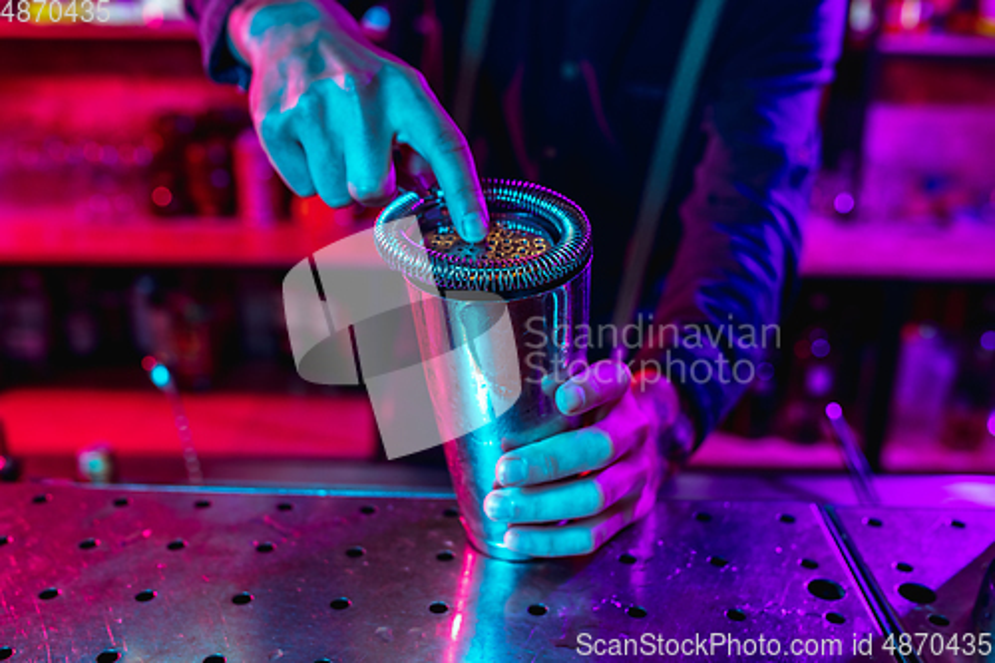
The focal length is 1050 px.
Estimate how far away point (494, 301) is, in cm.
46.1
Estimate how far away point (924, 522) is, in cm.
59.1
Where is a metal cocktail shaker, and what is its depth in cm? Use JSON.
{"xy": [494, 325], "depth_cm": 47.1}
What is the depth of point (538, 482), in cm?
51.7
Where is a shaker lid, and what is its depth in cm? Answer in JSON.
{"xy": [508, 245], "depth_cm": 48.9}
